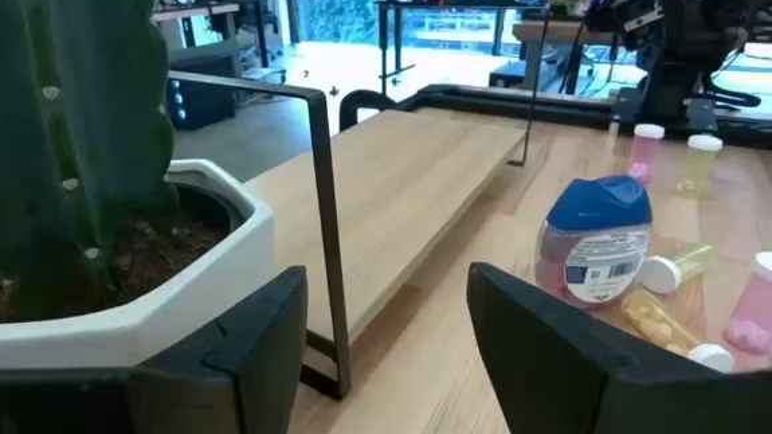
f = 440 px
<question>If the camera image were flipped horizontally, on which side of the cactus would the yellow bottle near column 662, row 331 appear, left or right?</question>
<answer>Left.</answer>
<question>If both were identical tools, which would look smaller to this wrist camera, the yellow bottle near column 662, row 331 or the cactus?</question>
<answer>The yellow bottle.</answer>
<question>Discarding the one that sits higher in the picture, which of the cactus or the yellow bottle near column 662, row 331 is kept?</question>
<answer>The yellow bottle.</answer>
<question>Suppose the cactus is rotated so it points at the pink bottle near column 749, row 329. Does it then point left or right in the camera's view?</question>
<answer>Right.</answer>
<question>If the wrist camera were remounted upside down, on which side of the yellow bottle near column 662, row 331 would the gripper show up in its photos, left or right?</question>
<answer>Right.</answer>
